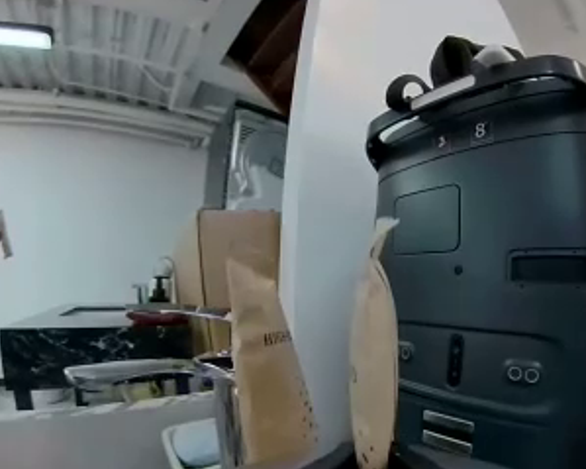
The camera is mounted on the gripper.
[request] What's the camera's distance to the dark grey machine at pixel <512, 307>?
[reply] 34.2 centimeters
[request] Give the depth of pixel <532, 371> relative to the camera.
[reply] 29.6 centimeters
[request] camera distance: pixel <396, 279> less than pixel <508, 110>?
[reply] No
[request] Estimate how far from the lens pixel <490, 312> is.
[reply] 36.8 centimeters
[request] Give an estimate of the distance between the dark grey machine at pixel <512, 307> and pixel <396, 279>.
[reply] 23.7 centimeters
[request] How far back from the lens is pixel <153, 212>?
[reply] 307.5 centimeters
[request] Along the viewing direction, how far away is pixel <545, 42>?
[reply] 360.3 centimeters
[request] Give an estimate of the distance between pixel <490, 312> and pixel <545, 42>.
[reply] 614.7 centimeters
